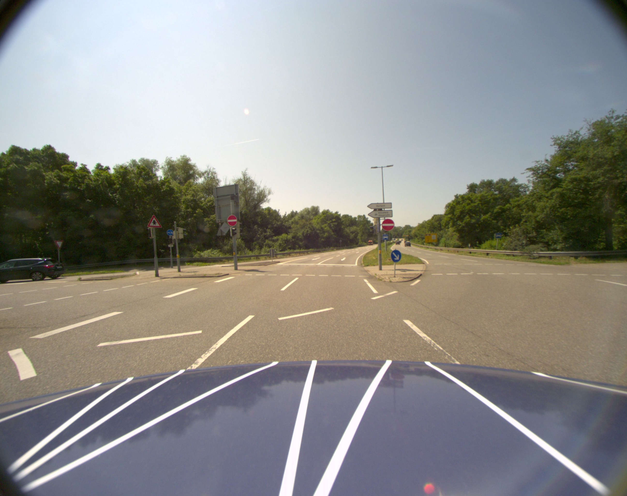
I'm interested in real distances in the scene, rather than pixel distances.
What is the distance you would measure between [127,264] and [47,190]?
365 inches

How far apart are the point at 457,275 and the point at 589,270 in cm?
950

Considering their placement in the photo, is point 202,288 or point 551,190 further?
point 551,190

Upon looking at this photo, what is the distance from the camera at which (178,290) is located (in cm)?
885

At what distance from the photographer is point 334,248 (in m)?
61.8

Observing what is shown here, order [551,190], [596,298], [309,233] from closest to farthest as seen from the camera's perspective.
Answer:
1. [596,298]
2. [551,190]
3. [309,233]

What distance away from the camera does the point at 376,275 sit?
12280mm

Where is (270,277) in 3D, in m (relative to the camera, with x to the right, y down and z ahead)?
(-2.38, 1.47, 11.91)

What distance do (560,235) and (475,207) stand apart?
15.9 metres

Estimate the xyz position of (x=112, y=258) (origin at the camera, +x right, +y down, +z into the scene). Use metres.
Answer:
(-22.00, 0.89, 24.00)

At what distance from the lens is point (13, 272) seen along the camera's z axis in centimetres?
1419

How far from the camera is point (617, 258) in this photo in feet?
54.2

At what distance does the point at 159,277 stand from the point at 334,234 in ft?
216

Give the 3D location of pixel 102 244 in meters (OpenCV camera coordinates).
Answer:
(-23.05, -0.61, 23.92)

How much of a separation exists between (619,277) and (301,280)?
15028mm

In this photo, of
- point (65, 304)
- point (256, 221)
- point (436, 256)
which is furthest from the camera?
point (256, 221)

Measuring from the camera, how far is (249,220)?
152 feet

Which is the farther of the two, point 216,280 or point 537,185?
point 537,185

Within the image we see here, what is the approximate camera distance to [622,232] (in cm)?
2024

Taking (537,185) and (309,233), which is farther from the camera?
(309,233)

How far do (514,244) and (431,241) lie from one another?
34.3 meters

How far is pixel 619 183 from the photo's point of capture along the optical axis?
14.4 m

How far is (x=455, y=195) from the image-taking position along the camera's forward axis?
34605mm
